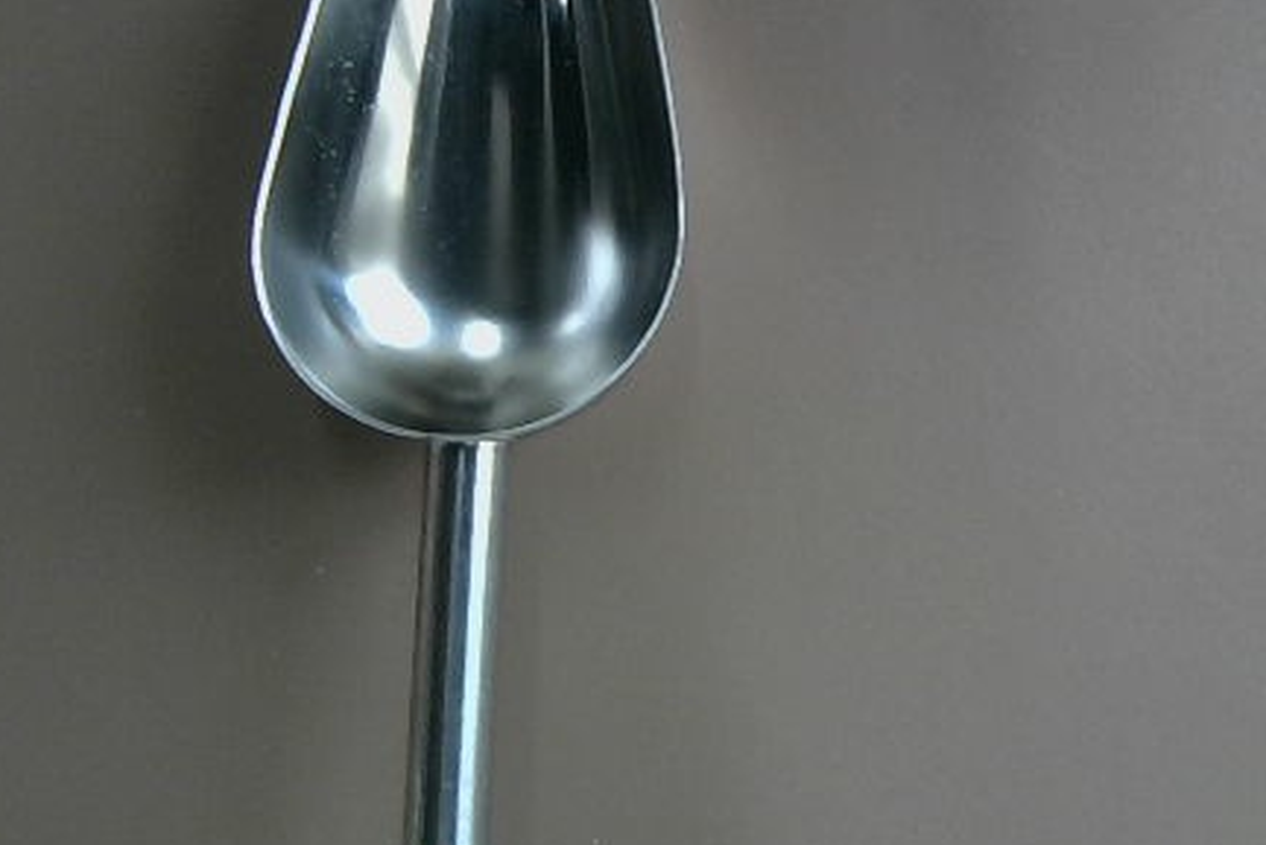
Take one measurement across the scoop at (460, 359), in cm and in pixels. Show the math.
Actual size ≈ 7.7 cm
Endpoints: (259, 305), (598, 396)
Size in pixels = √((598 - 259)² + (396 - 305)²) = 351 px
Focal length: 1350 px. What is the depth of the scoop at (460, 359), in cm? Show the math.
Distance from the camera = focal length · actual size / size in pixels = 1350 · 7.7 / 351 = 29.6 cm
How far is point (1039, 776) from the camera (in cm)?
34.6
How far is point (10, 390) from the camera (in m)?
0.34
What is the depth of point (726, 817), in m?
0.35
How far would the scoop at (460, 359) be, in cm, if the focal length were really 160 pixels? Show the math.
Distance from the camera = focal length · actual size / size in pixels = 160 · 7.7 / 351 = 3.5 cm
